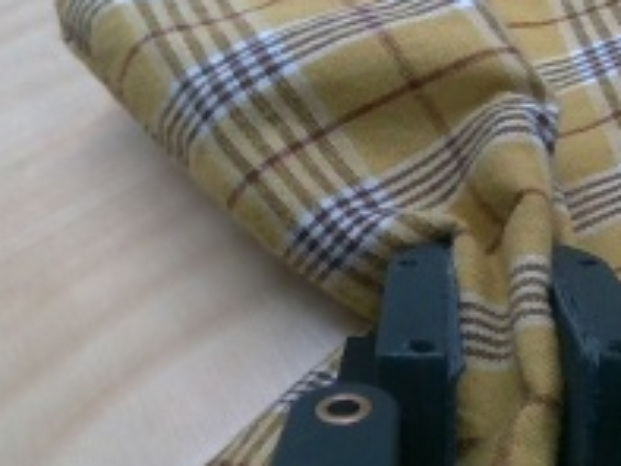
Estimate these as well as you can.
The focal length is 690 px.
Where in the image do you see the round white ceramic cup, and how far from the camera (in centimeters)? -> This photo doesn't show any round white ceramic cup.
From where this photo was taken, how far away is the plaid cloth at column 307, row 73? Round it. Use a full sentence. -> Judging by eye, the plaid cloth at column 307, row 73 is 11 centimetres from the camera.
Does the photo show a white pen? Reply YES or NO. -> NO
